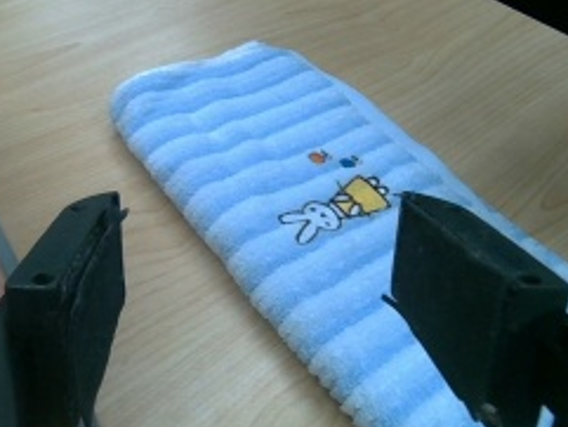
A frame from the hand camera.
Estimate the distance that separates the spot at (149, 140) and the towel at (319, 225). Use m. 0.097 metres
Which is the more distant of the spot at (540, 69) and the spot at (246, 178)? The spot at (540, 69)
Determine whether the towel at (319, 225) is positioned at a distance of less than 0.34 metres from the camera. Yes
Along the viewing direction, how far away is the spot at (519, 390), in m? 0.080 metres
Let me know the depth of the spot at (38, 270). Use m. 0.068 metres
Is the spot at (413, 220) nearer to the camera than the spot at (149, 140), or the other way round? The spot at (413, 220)
